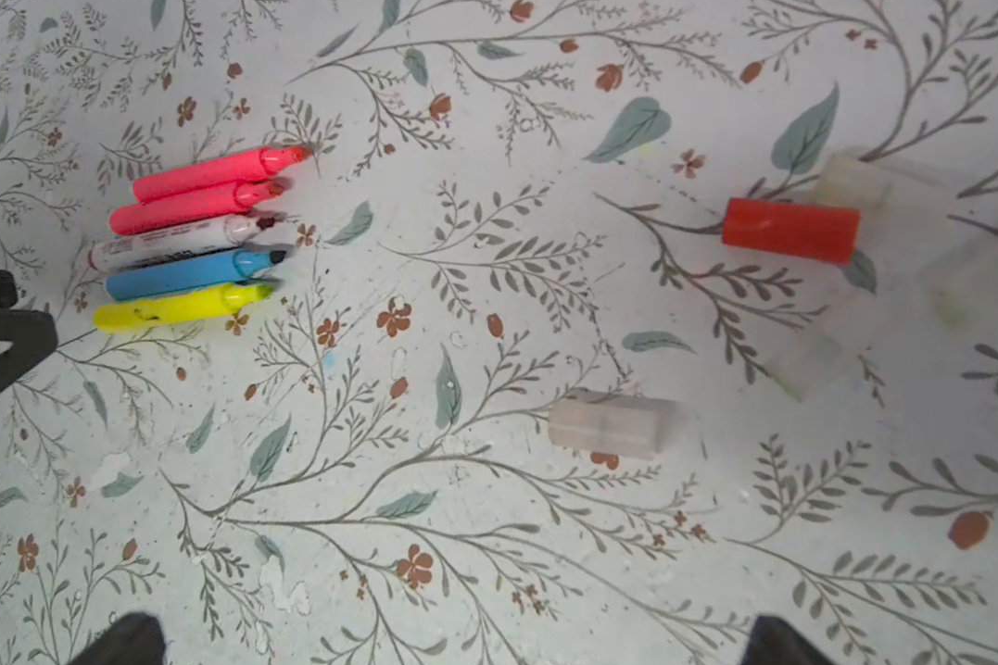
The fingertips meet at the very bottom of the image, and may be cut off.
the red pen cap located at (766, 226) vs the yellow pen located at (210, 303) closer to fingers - the red pen cap
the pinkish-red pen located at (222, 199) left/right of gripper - left
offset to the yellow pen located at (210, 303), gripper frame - left by 11.8 cm; down by 5.4 cm; forward by 21.4 cm
